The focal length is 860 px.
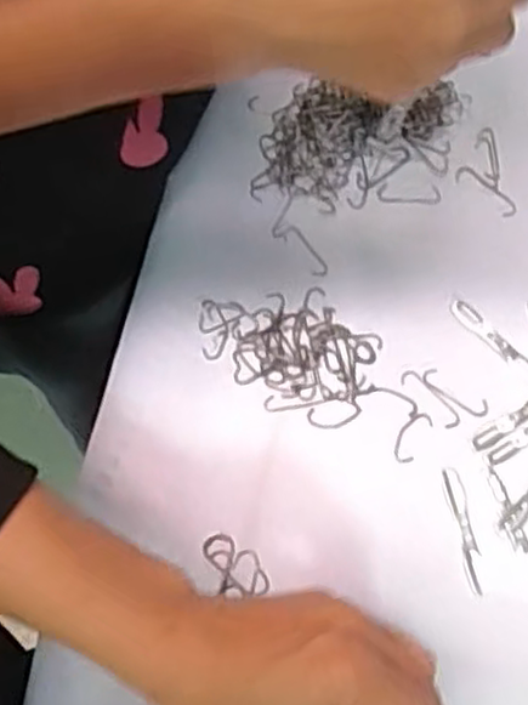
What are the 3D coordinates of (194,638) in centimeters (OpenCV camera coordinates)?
(-2.6, 10.7, 32.5)

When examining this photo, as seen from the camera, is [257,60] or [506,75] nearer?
[257,60]

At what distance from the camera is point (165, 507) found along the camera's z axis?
490 millimetres

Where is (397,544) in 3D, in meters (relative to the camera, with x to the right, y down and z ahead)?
(0.074, 0.106, 0.477)

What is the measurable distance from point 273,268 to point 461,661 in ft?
0.826

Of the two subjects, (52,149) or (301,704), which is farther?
(52,149)

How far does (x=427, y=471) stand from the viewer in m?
0.493

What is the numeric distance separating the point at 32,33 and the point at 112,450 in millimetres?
253

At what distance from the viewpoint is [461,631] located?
0.459 meters

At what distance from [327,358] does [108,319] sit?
15.7 centimetres

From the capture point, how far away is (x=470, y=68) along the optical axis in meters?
0.585

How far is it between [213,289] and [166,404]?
3.03 inches

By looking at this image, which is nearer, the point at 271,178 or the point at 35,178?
the point at 35,178

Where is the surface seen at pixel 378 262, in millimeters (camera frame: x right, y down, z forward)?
(73, -57, 544)

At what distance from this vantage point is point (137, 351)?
51.4 cm

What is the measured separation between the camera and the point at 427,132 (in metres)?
0.573

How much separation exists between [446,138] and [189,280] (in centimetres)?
19.9

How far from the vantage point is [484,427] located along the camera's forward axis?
19.69 inches

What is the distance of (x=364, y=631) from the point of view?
329 millimetres

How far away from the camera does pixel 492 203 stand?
0.555 m

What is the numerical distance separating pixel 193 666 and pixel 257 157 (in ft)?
1.153

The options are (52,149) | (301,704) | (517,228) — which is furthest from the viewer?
(517,228)

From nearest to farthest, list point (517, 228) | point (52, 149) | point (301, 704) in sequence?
1. point (301, 704)
2. point (52, 149)
3. point (517, 228)
